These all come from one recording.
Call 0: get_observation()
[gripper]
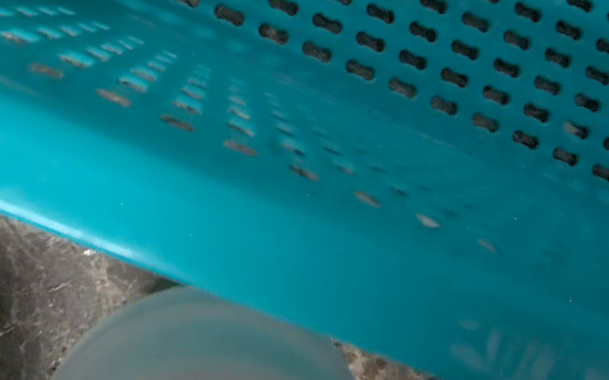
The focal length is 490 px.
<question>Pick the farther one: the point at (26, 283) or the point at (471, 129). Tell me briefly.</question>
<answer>the point at (471, 129)</answer>
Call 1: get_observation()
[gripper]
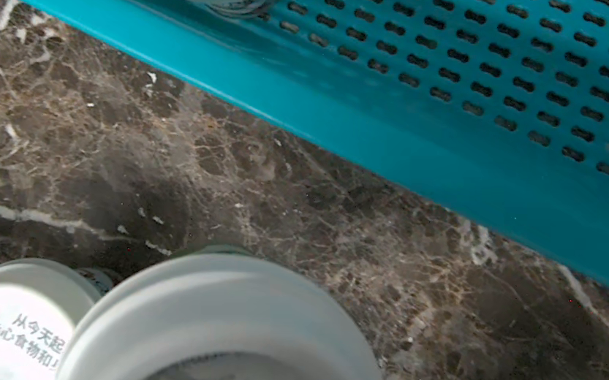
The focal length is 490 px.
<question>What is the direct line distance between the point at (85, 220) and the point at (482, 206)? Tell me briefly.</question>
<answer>Somewhere around 7.4in.</answer>
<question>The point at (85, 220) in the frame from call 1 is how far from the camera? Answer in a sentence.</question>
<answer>I'd say 9.4in.</answer>
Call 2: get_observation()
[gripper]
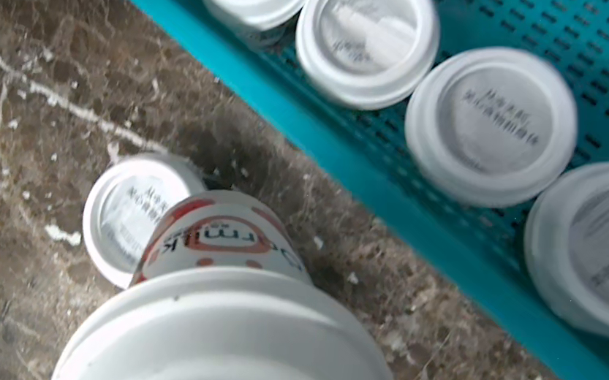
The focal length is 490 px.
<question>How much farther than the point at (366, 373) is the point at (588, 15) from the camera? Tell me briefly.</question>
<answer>Around 9.6in, I think.</answer>
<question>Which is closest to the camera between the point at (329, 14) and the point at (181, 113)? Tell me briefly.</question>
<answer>the point at (329, 14)</answer>
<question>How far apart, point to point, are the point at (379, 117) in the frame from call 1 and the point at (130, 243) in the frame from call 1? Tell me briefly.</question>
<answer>About 6.1in.</answer>
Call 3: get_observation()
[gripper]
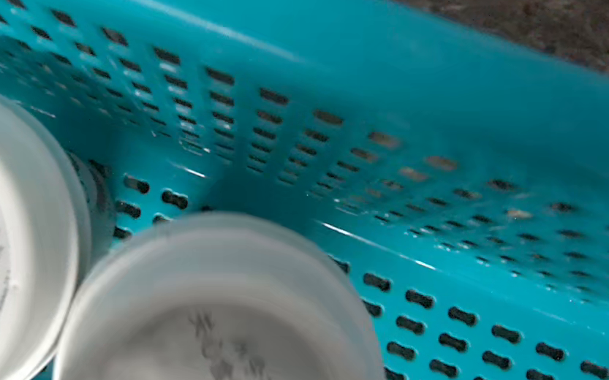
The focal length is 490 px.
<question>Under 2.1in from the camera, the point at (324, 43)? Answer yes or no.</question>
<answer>No.</answer>
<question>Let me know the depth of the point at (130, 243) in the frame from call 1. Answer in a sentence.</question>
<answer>The depth is 9.4in.</answer>
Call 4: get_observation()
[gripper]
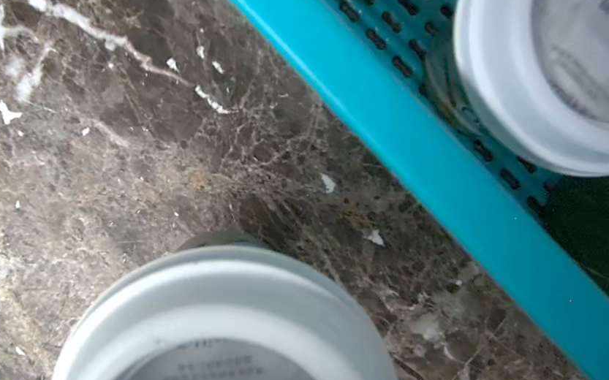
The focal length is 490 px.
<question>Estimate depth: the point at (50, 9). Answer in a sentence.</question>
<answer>The depth is 7.5in.</answer>
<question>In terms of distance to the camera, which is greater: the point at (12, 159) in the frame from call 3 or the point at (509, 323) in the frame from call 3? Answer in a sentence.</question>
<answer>I'd go with the point at (509, 323) in the frame from call 3.</answer>
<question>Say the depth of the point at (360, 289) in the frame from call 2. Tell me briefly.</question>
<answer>Estimated at 12.6in.</answer>
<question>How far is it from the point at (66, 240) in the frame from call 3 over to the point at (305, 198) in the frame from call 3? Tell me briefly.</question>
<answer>3.4in</answer>
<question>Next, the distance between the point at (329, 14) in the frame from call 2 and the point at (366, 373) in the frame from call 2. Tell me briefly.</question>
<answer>Roughly 8.2in in a straight line.</answer>
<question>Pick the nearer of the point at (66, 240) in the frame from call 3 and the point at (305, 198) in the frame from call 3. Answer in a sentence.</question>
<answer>That would be the point at (66, 240) in the frame from call 3.</answer>
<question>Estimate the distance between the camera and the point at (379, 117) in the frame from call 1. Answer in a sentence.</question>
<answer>I'd say 5.4in.</answer>
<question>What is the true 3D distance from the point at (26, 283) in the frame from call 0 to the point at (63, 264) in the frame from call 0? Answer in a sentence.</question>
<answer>I'd say 0.5in.</answer>
